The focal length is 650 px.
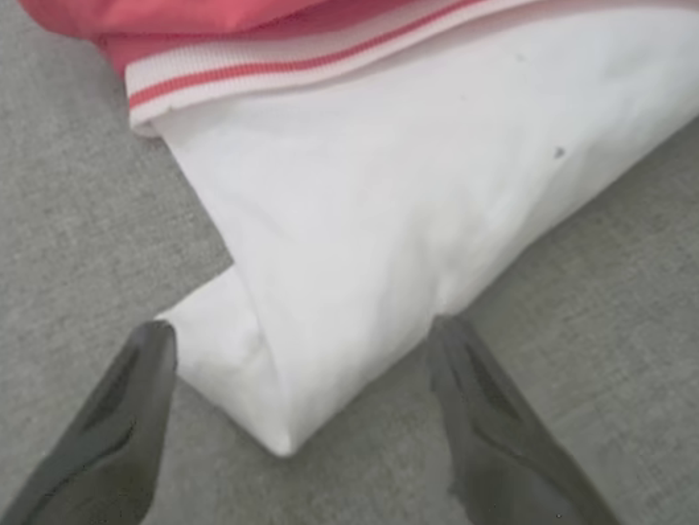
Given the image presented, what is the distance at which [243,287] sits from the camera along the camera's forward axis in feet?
0.39

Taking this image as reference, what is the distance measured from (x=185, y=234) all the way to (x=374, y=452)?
5.7 cm

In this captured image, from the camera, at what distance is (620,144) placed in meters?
0.13

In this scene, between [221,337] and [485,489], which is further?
[221,337]

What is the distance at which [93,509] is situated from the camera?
70 millimetres

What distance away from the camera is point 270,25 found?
146 mm

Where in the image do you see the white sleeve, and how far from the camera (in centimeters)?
(430, 176), 12.6 centimeters

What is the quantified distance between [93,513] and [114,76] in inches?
4.63

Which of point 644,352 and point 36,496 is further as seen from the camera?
point 644,352

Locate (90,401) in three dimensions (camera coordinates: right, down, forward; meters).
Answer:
(-0.035, 0.019, 0.086)

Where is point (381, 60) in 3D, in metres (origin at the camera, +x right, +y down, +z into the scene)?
(0.007, -0.044, 0.143)

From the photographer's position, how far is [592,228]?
0.441ft

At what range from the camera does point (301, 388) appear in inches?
4.09

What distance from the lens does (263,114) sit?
0.460ft

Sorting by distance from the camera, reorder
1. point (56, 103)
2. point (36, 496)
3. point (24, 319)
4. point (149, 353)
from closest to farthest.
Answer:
point (36, 496) < point (149, 353) < point (24, 319) < point (56, 103)

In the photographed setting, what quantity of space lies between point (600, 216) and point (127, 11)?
111mm

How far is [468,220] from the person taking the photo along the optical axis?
122mm

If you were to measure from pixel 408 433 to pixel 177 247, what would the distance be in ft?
0.19
